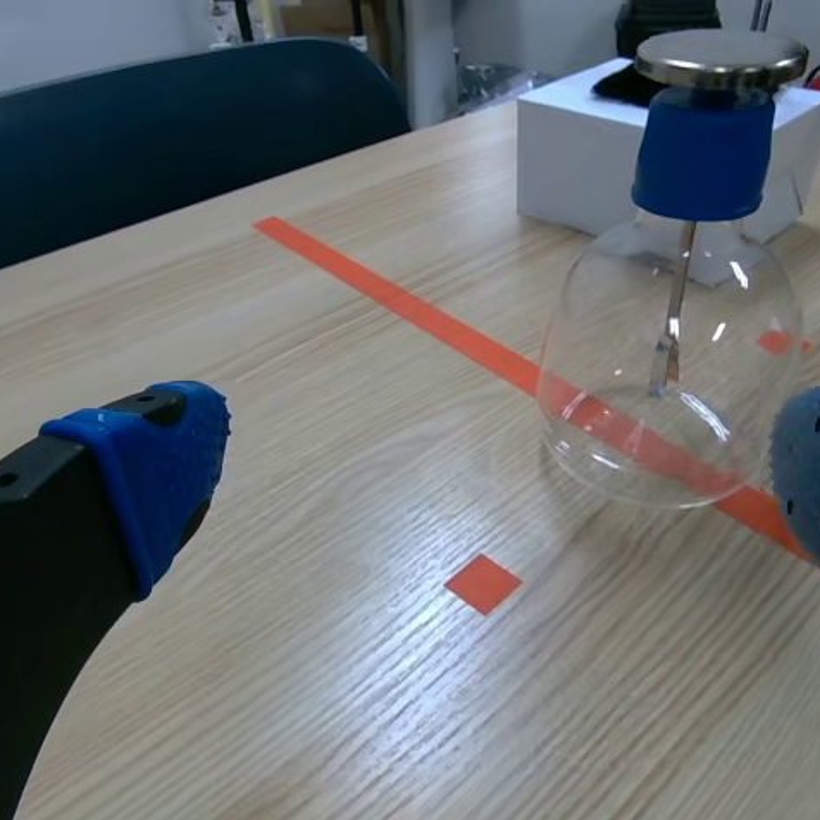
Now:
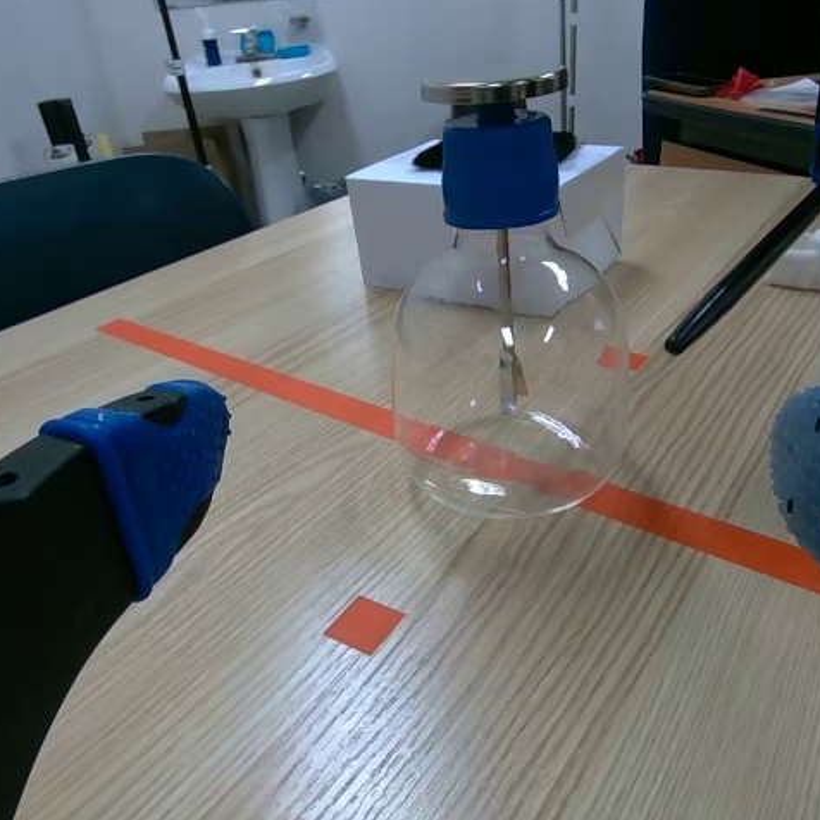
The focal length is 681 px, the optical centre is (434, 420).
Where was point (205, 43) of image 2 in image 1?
out of view
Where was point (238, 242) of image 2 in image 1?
[393, 143]
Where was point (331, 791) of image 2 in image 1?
[437, 737]
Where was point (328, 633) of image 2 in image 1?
[448, 585]
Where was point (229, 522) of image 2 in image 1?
[365, 454]
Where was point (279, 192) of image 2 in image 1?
[430, 69]
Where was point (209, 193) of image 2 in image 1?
[370, 87]
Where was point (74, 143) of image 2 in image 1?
[235, 0]
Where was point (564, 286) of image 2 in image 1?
[744, 286]
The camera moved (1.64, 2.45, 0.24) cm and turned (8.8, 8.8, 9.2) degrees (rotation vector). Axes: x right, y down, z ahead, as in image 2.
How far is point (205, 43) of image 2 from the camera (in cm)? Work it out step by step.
Match in image 1: out of view, so can't triangulate
Depth ~ 216.8 cm
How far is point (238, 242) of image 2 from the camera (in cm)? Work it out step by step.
Match in image 1: (393, 143)
Lens distortion: small
With the camera's turn undone = (393, 143) rotated by (-8.8, -8.8, -9.2) degrees = (256, 271)
Shift in y = 271 - 242 = 29 px
Pixels from centre = 271 - 420 = -149 px
Depth = (focal length * move down - pixels from centre * move ahead) / shift = (681 * 2.45 - (-149) * 0.24) / 29 = (1668.45 - (-35.76)) / 29 = 1704.21 / 29 = 58.8 cm
